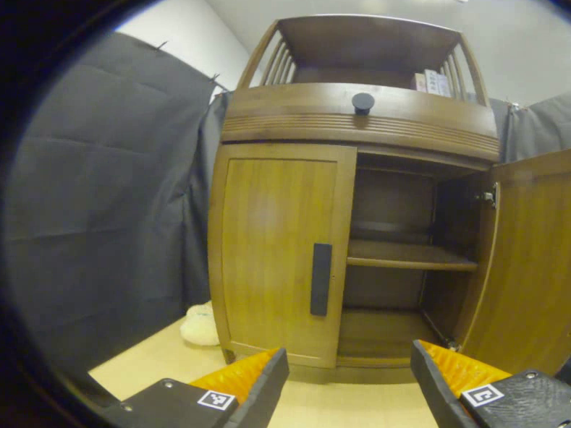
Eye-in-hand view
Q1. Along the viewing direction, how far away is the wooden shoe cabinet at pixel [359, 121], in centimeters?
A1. 40.0 centimeters

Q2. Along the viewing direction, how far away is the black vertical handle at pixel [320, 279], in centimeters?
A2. 39.7 centimeters

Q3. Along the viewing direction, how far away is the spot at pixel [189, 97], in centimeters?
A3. 120.0 centimeters

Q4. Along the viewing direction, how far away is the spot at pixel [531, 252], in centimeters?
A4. 17.5 centimeters

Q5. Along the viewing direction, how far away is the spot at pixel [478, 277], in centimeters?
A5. 30.6 centimeters

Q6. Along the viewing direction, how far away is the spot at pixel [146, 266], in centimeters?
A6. 98.3 centimeters

